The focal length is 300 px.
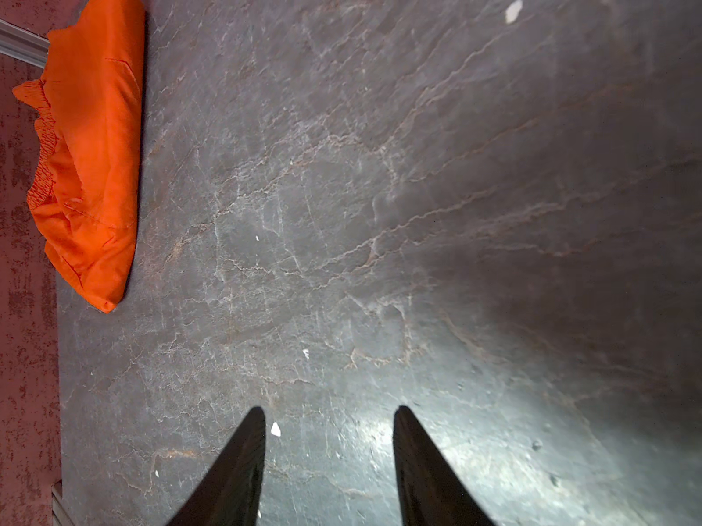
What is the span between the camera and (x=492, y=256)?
0.129m

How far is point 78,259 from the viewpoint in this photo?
1.008 feet

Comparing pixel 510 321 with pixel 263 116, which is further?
pixel 263 116

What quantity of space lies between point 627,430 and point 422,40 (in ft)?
0.539

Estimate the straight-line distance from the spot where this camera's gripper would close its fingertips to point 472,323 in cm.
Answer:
7.6

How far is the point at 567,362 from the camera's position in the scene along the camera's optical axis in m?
0.118

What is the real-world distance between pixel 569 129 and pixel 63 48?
492 millimetres

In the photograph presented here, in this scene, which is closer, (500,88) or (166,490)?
(500,88)

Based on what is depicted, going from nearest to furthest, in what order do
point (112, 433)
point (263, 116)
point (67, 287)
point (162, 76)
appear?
point (263, 116) → point (162, 76) → point (112, 433) → point (67, 287)

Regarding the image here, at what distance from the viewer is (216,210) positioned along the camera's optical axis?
22.4 centimetres

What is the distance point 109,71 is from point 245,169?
0.202 meters

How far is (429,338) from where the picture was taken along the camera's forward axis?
0.143 metres

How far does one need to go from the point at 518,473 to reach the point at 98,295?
381 mm

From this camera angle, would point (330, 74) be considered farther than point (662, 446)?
Yes

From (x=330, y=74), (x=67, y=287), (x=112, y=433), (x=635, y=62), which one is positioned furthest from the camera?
(x=67, y=287)

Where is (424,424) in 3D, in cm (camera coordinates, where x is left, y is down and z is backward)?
(-3.4, 7.1, -14.6)

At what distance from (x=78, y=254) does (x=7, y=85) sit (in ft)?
1.376

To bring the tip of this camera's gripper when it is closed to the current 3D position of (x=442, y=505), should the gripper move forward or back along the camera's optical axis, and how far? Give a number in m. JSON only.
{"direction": "back", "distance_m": 0.033}

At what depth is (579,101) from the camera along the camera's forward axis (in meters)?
0.113

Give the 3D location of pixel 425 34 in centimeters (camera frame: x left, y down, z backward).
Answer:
(-3.4, -9.9, -13.9)

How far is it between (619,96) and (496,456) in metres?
0.134

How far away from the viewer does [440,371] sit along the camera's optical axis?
0.141 metres

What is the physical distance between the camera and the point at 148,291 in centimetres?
28.6

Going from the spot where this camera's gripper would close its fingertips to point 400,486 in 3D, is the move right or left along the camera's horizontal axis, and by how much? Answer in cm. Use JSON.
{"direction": "right", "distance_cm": 2.4}

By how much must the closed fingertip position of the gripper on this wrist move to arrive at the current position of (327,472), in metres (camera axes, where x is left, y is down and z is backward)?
(0.005, 0.067, -0.081)

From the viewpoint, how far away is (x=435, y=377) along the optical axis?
0.142m

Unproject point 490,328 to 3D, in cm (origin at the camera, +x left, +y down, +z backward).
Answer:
(-5.7, 2.5, -13.0)
